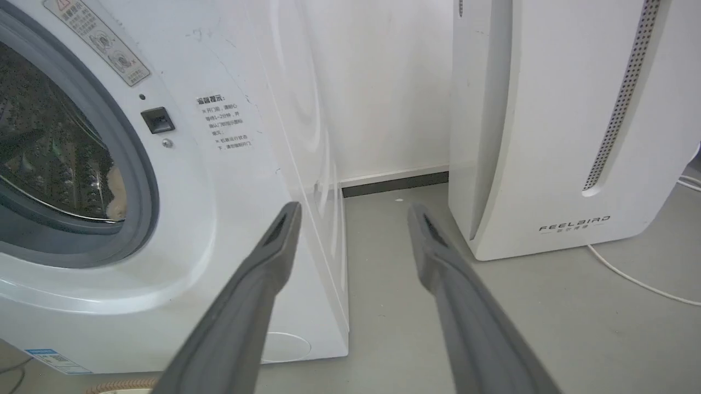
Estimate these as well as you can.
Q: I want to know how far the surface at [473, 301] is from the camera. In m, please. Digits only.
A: 0.069
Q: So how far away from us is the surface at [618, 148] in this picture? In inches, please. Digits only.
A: 16.7
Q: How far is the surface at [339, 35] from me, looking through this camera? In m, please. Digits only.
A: 0.649
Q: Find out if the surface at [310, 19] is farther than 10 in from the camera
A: yes
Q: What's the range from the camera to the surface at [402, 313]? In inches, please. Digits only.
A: 22.1
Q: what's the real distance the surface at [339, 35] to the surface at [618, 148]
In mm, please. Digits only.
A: 602
